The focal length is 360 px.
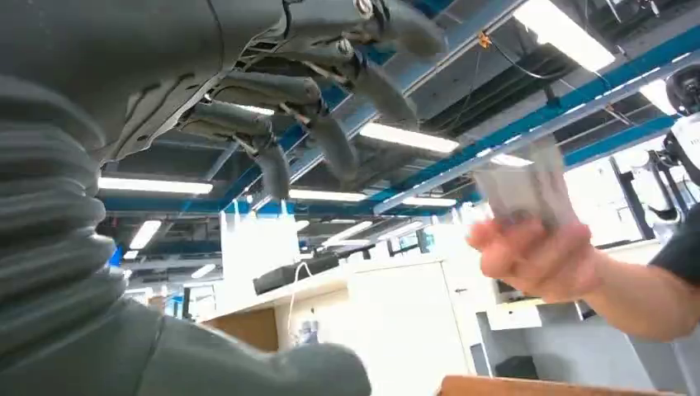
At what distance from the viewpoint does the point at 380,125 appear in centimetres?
296.4

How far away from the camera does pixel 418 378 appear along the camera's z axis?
0.474 meters

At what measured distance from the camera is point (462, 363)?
519mm

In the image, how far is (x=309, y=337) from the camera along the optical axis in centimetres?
85.3
